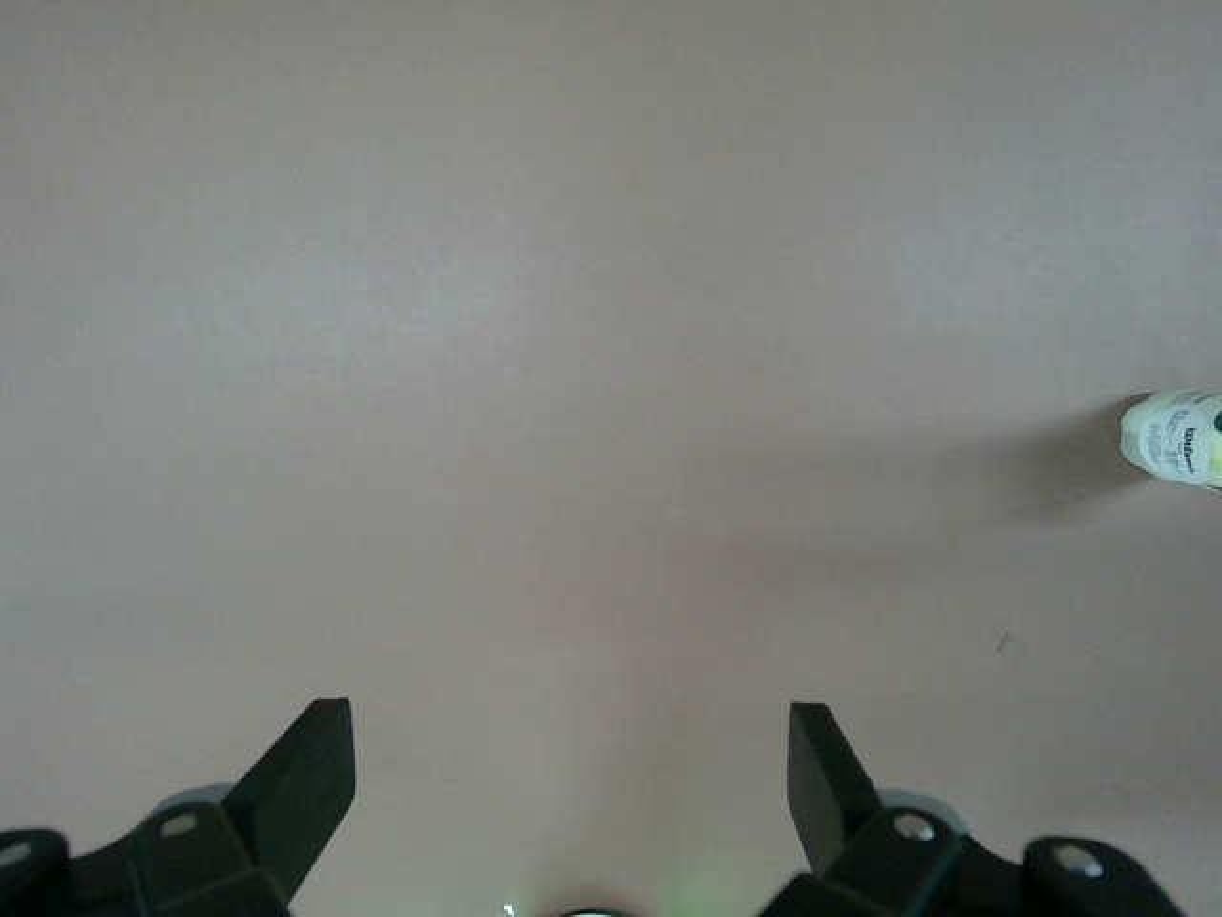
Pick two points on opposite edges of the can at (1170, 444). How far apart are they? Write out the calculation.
Actual size ~ 7.2 cm
Edges: (1170, 392), (1170, 480)
Size in pixels = 480 - 392 = 88 px
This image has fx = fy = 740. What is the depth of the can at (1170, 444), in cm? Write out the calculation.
Distance = focal length * actual size / size in pixels = 740 * 7.2 / 88 = 60.5 cm
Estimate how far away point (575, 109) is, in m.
0.602
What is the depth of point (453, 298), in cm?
62.5
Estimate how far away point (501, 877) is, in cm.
69.9
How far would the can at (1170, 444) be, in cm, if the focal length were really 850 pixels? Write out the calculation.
Distance = focal length * actual size / size in pixels = 850 * 7.2 / 88 = 69.5 cm
